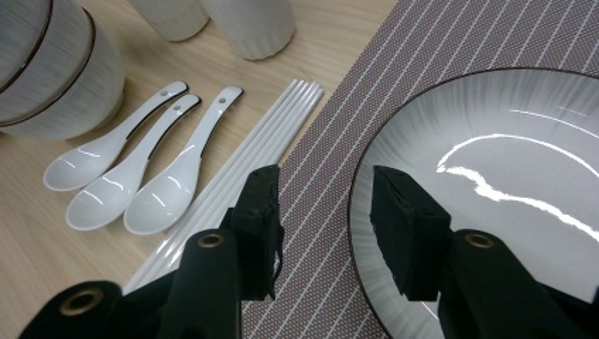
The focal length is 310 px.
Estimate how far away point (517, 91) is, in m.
0.180
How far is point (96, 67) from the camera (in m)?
0.225
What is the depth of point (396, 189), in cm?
8.4
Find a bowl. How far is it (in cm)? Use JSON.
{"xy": [86, 106], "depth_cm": 23.1}
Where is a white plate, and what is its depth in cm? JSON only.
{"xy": [492, 139], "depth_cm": 19.0}
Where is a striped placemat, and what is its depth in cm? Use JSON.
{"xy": [444, 38], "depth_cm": 23.3}
